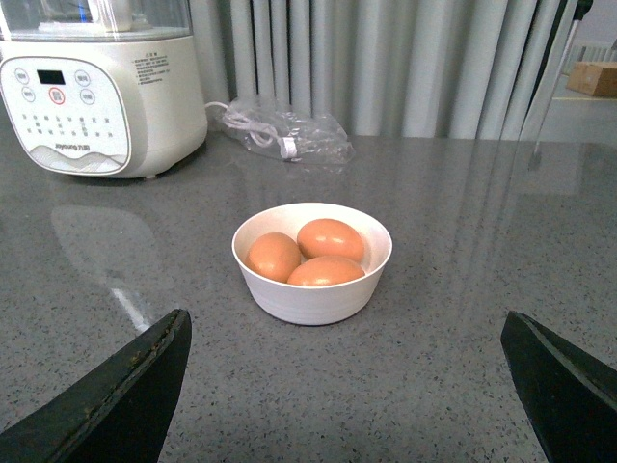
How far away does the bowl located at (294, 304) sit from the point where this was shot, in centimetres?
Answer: Seen from the camera, the bowl located at (294, 304) lies at a depth of 24.9 cm.
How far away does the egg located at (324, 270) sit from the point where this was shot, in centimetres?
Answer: Seen from the camera, the egg located at (324, 270) lies at a depth of 25.6 cm.
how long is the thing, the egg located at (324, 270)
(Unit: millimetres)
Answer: At full length, the egg located at (324, 270) measures close to 48 mm.
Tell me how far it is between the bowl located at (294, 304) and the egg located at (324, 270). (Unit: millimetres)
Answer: The segment joining the bowl located at (294, 304) and the egg located at (324, 270) has a length of 30 mm.
